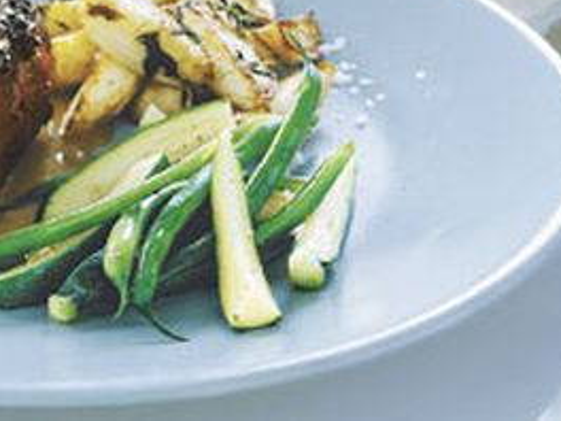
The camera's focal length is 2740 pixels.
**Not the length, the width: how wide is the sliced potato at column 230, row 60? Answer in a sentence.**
The span of the sliced potato at column 230, row 60 from edge to edge is 15 millimeters.

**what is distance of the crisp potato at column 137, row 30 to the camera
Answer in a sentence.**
The photo places the crisp potato at column 137, row 30 at a depth of 795 millimeters.

